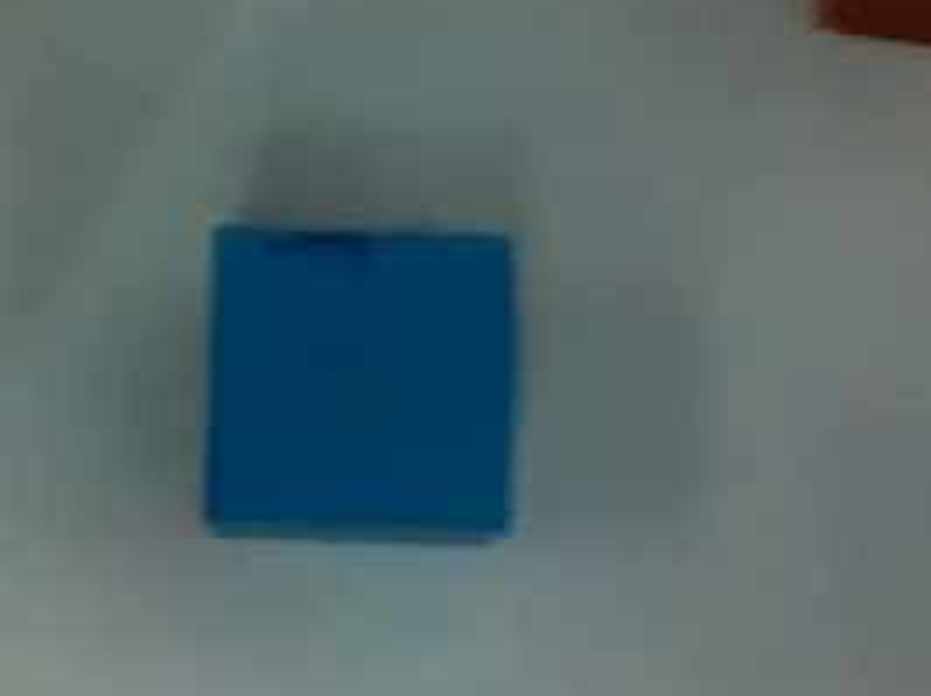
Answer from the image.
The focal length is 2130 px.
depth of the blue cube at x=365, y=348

Approx. 13.5 in.

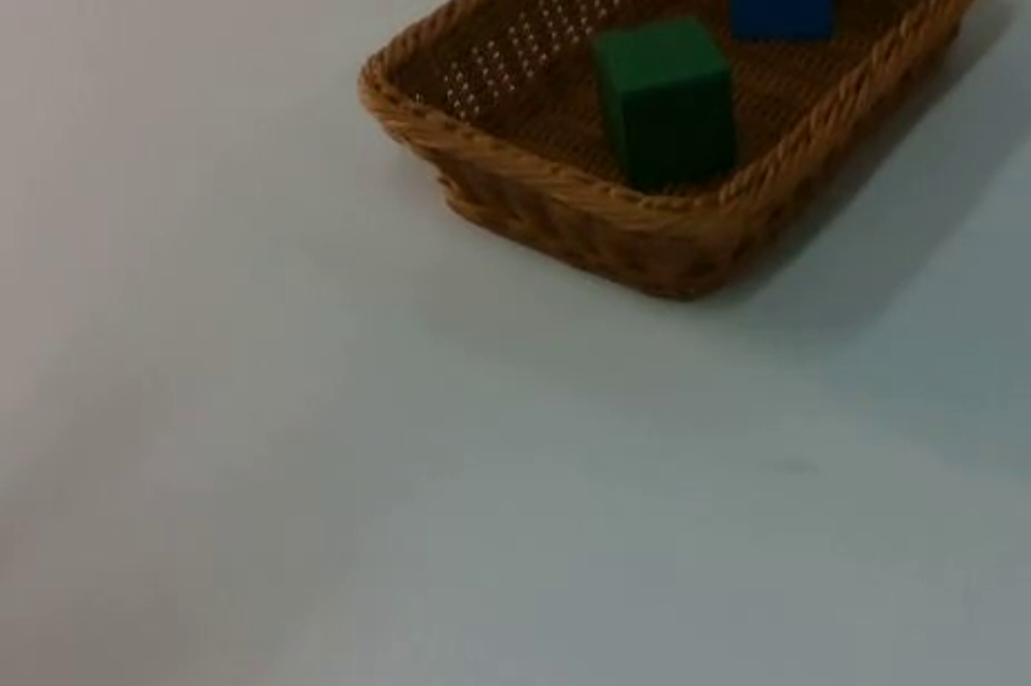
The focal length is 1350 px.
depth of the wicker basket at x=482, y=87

Approx. 24.6 in.

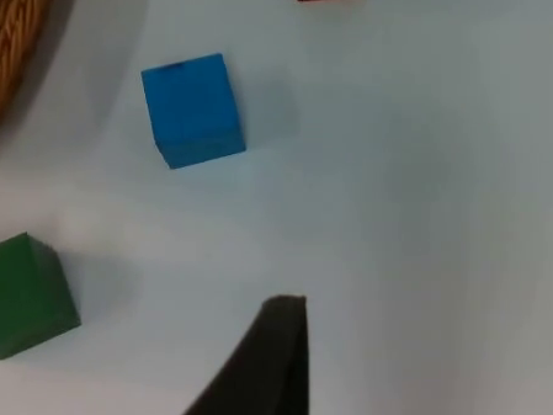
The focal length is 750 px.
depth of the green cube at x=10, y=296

Approx. 15.8 in.

